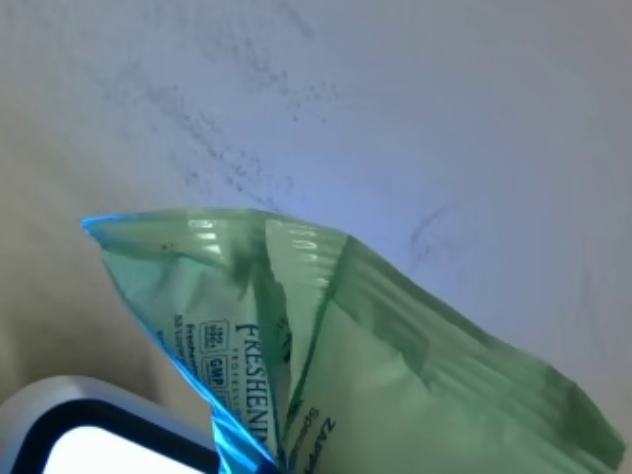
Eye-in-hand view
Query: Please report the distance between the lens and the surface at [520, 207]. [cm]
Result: Approximately 18.9 cm.
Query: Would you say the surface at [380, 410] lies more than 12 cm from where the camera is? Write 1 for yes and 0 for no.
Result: 0
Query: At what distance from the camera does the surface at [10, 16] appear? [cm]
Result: Approximately 15.0 cm.
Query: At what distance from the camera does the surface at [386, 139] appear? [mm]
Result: Approximately 174 mm.
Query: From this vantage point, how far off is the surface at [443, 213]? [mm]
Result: Approximately 186 mm.
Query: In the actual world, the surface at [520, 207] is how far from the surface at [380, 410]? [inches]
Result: Approximately 5.0 in.
